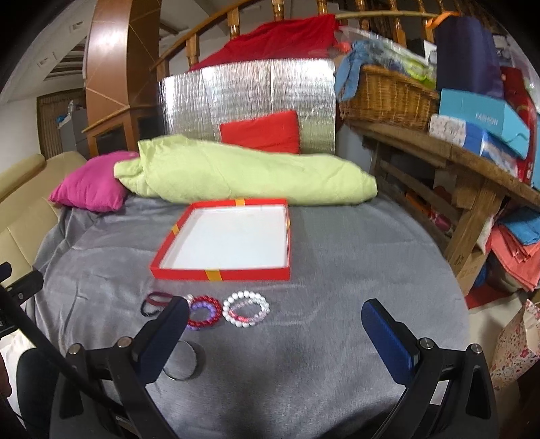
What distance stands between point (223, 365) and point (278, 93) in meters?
1.136

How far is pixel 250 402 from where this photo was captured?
19.1cm

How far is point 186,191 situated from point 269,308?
444 mm

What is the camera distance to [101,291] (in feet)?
1.056

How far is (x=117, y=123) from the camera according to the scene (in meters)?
0.760

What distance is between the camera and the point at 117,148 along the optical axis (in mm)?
857

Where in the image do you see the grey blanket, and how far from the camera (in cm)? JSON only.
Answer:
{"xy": [320, 337], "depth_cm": 25.7}

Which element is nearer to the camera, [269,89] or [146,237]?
[146,237]

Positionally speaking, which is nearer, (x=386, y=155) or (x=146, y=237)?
(x=146, y=237)

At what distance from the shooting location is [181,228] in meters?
0.487

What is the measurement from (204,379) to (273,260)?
24.0cm

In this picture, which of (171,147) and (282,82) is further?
(282,82)

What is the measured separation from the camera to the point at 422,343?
0.199 feet

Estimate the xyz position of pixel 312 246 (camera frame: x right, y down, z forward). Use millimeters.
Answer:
(79, 18, 429)

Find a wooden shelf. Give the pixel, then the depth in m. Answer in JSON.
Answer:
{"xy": [438, 148], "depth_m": 0.310}

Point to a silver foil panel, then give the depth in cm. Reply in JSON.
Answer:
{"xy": [246, 91], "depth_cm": 88.8}

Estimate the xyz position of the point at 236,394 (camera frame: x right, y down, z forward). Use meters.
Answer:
(-0.046, 0.192, 0.199)

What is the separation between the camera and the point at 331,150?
102.1 cm

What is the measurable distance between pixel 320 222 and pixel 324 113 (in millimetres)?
753

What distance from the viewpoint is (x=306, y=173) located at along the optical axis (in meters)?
0.538
